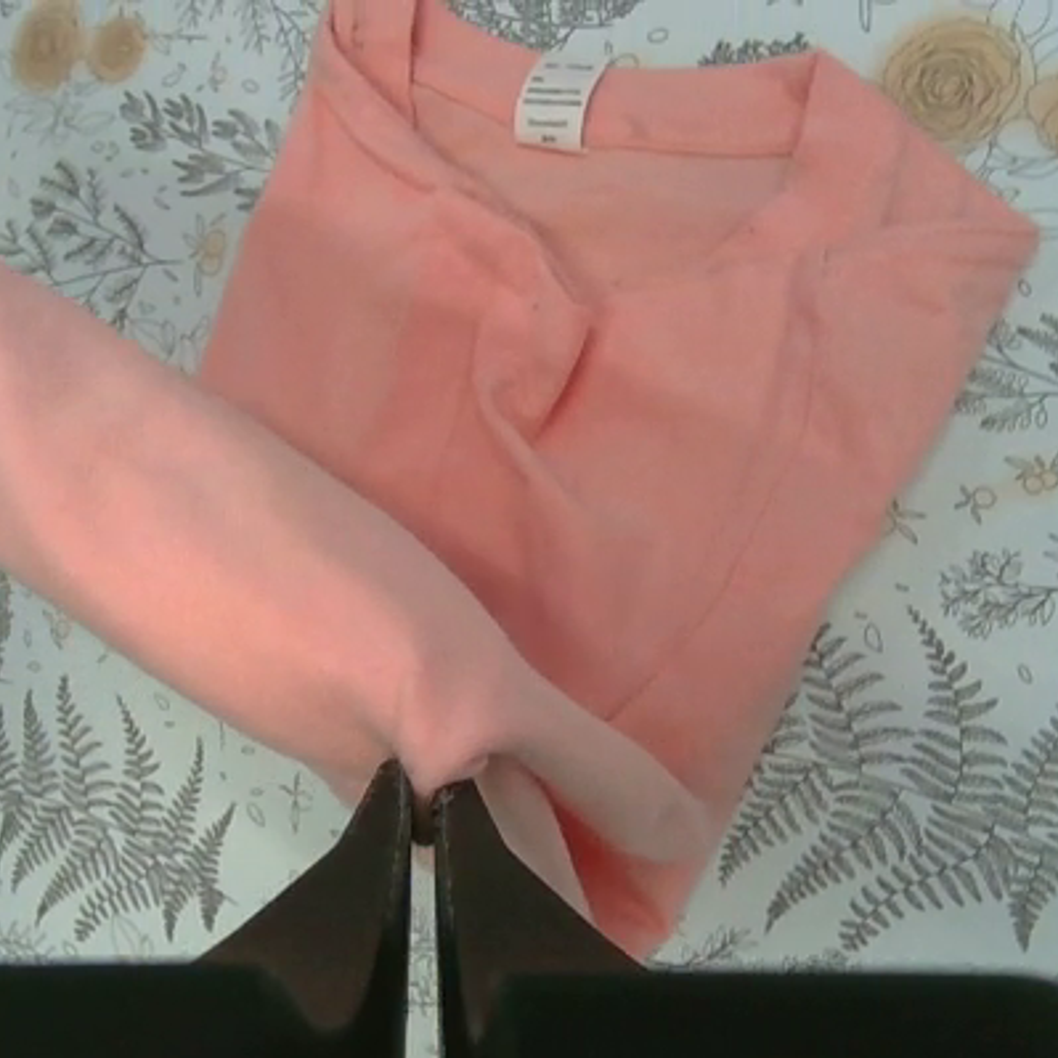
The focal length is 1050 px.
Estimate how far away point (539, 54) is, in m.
0.348
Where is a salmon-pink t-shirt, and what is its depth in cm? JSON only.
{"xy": [643, 372], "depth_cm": 31.8}
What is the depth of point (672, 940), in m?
0.318
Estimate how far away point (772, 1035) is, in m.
0.032
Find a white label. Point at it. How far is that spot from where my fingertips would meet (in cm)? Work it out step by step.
Where the fingertips would meet: at (426, 782), depth ≈ 14.9 cm
White label: at (555, 94), depth ≈ 34.2 cm
Forward = object depth - fingertip depth = 34.2 - 14.9 = 19.3 cm
Right of the fingertips ≈ 4.1 cm
Down from the fingertips ≈ -20.2 cm
Straight-line distance = sqrt(forward^2 + right^2 + down^2) = sqrt(19.3^2 + 4.1^2 + (-20.2)^2) = 28.2 cm
